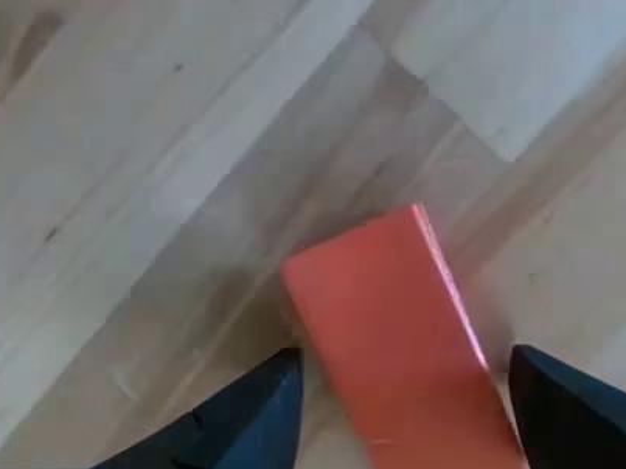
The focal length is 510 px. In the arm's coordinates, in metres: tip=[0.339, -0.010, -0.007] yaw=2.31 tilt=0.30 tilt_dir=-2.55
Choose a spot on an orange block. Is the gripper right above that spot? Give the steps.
Orange block: pixel (370, 284)
Spot straight below the gripper: (412, 367)
Offset right in the image ≈ -0.010 m
Offset up in the image ≈ 0.019 m
Image right, in the arm's axes = (cos(yaw), sin(yaw)) = (cos(2.31), sin(2.31)) = (-0.674, 0.739)
Image up, in the arm's axes = (-sin(yaw), cos(yaw)) = (-0.739, -0.674)
Move = offset right × image right + offset up × image up = -0.010 × (-0.674, 0.739) + 0.019 × (-0.739, -0.674) = (-0.007, -0.020) m
Goal = tip + move = (0.339, -0.010) + (-0.007, -0.020) = (0.332, -0.030) m
Distance to move = √((-0.007)² + (-0.020)²) = 0.021 m
Lined up (within 0.02 m)? 0.021 ≥ 0.02, so no
